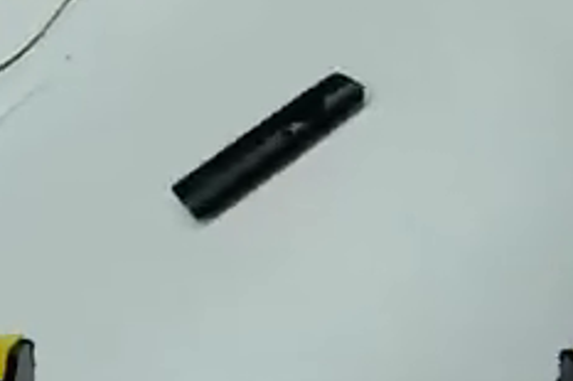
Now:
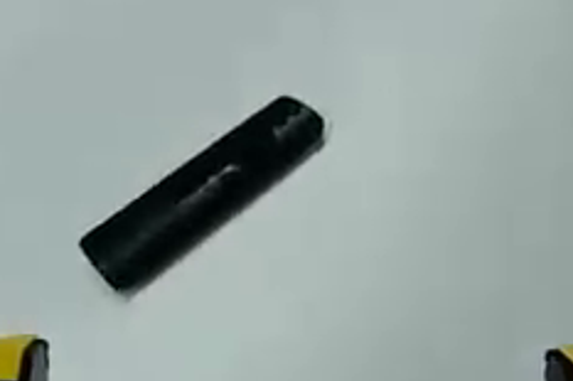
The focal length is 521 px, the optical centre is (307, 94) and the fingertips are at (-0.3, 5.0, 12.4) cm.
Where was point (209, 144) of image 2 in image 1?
[272, 114]
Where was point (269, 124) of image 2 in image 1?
[321, 93]
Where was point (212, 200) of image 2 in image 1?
[276, 149]
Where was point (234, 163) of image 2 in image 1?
[294, 122]
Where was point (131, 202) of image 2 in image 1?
[209, 160]
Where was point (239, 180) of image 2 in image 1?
[298, 133]
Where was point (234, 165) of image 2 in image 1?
[294, 124]
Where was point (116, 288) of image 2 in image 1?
[198, 217]
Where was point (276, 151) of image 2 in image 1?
[326, 114]
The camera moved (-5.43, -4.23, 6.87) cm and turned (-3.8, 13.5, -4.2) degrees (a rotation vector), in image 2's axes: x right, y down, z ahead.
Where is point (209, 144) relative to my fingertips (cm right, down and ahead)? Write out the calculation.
Match in image 1: (272, 114)
Lens distortion: small
Without the rotation = (272, 114) rotated by (3.8, -13.5, 4.2) degrees = (144, 72)
Parallax in y = 72 − 144 = -72 px
Pixels from centre = 72 − 94 = -22 px
Depth = (focal length × move down − pixels from centre × move ahead) / parallax = (521 × (-4.23) − (-22) × 6.87) / (-72) = (-2203.83 − (-151.14)) / (-72) = -2052.69 / (-72) = 28.5 cm
Right of the camera ≈ -5.5 cm
Down from the camera ≈ 2.8 cm
From the fingertips = (right, down, depth) − fingertips = (-5.5, 2.8, 28.5) − (-0.3, 5.0, 12.4) = (-5.2, -2.2, 16.1) cm
Would the fingertips close on that exact spot? no
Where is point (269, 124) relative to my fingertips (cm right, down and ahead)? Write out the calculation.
Match in image 1: (321, 93)
Lens distortion: small
Without the rotation = (321, 93) rotated by (3.8, -13.5, 4.2) degrees = (198, 54)
Parallax in x = 198 − 269 = -71 px
Pixels from centre = 198 − 307 = -109 px
Depth = (focal length × move right − pixels from centre × move ahead) / parallax = (521 × (-5.43) − (-109) × 6.87) / (-71) = (-2829.03 − (-748.83)) / (-71) = -2080.2 / (-71) = 29.3 cm
Right of the camera = (x − centre x) × depth / focal length = (269 − 307) × 29.3 / 521 = -2.1 cm
Down from the camera = (y − centre y) × depth / focal length = (124 − 94) × 29.3 / 521 = 1.7 cm
From the fingertips = (right, down, depth) − fingertips = (-2.1, 1.7, 29.3) − (-0.3, 5.0, 12.4) = (-1.8, -3.3, 16.9) cm
Would the fingertips close on that exact spot? no
